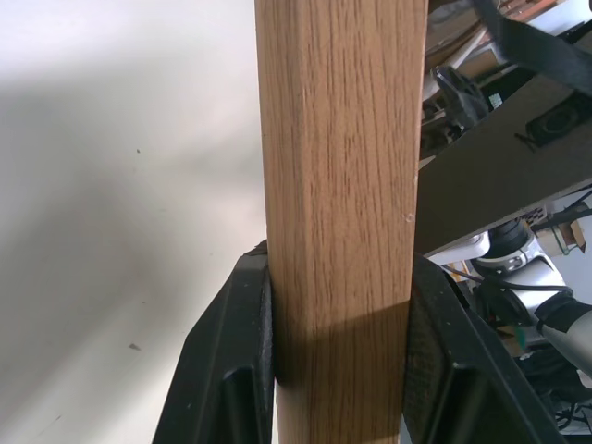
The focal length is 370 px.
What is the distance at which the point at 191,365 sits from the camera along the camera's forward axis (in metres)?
0.061

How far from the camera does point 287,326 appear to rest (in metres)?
0.076

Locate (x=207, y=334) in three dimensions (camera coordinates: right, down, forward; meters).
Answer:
(-0.015, 0.019, 0.064)

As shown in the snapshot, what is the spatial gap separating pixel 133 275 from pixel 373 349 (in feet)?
0.598

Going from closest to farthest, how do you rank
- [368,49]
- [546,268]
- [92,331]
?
[368,49] → [92,331] → [546,268]

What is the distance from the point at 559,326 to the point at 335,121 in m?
0.407

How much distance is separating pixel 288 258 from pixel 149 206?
0.640 feet

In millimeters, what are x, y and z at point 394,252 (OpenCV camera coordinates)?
(19, 6, 71)

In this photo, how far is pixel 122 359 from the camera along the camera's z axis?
0.196 meters

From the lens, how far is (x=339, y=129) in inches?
2.66

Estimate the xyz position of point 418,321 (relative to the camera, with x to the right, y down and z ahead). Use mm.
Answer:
(24, 19, 70)

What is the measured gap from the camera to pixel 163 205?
9.90 inches

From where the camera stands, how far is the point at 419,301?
0.071m

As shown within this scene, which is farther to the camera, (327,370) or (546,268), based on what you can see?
(546,268)

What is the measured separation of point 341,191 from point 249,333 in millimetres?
31

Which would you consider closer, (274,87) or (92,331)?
(274,87)

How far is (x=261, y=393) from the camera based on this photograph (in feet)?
0.202

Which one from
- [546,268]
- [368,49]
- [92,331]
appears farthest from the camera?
[546,268]

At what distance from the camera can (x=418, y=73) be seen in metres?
0.068

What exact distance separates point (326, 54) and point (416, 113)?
2.0 centimetres

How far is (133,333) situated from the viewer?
205 millimetres

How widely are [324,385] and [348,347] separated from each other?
0.010 m

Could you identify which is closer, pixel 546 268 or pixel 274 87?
pixel 274 87
